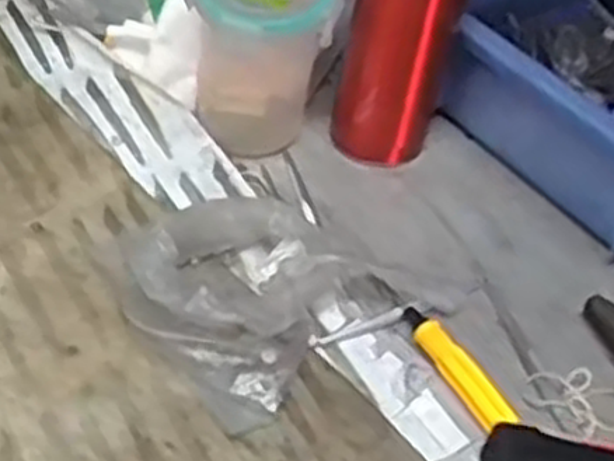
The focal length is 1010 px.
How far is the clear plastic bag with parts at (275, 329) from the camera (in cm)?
53.1
